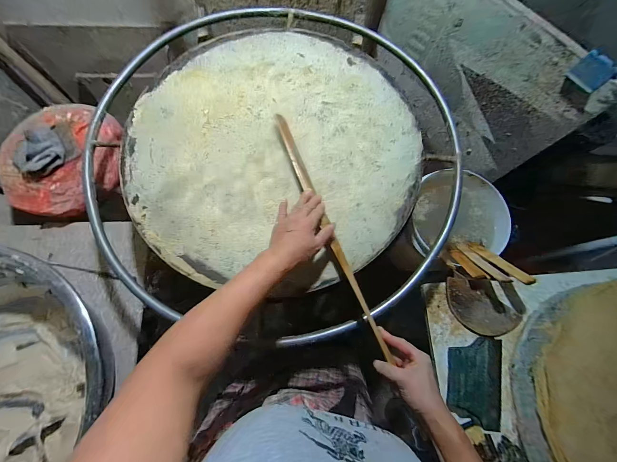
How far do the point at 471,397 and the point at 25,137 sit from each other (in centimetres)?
126.1

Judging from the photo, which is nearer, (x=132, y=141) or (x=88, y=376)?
(x=88, y=376)

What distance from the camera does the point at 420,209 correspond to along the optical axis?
82.6 cm

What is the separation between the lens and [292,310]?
2.950ft

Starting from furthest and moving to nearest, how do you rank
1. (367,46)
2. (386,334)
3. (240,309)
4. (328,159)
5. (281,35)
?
(367,46) → (281,35) → (328,159) → (386,334) → (240,309)

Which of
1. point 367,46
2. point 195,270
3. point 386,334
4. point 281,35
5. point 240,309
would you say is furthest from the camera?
point 367,46

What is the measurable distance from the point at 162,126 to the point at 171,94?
82mm

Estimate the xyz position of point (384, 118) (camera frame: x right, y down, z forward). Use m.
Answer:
(0.170, -0.251, 0.606)

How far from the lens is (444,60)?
777 millimetres

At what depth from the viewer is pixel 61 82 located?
98.1cm

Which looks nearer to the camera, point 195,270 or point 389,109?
point 195,270

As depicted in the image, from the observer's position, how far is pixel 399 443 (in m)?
0.286

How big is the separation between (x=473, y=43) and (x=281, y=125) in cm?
56.7

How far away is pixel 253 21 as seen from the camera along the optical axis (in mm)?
845

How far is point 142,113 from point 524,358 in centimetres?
104.6

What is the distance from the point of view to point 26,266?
53.8 centimetres

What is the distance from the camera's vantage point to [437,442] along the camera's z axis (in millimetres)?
385

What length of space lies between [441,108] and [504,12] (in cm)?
24.0

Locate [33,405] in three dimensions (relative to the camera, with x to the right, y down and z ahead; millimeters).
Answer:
(-634, 403, 626)

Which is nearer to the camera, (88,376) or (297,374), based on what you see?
(88,376)

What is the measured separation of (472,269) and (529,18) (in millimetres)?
566

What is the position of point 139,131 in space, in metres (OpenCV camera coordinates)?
(-0.368, -0.218, 0.593)

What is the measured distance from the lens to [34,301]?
68.8 cm
